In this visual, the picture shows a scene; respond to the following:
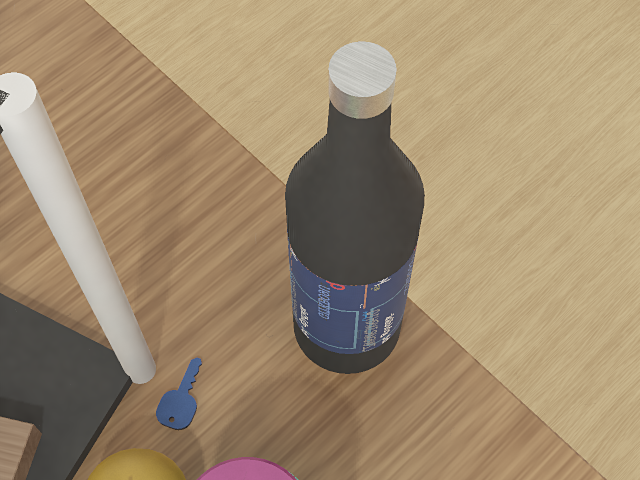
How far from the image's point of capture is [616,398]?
4.922ft

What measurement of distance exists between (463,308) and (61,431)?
3.190 ft

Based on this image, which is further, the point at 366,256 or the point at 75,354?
the point at 75,354

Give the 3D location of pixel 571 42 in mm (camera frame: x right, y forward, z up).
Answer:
(440, 1788, 346)

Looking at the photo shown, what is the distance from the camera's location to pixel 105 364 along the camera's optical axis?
0.695 m

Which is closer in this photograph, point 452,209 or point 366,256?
point 366,256

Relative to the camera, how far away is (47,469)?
2.174 ft

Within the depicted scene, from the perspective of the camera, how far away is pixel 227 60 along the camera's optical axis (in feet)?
5.813

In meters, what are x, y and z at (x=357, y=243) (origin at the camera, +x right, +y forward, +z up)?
(0.020, 0.531, -0.002)

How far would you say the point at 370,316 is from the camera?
2.018 ft

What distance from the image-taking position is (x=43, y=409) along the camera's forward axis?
2.233ft

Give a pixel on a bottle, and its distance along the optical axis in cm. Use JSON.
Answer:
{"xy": [353, 220], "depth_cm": 52.1}

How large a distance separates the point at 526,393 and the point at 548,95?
1.752 feet

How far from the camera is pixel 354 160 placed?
1.615 feet

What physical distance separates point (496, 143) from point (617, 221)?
0.233 meters

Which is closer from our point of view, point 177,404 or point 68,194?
point 68,194

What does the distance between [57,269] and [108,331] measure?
0.144 metres

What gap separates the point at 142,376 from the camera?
69.0 centimetres
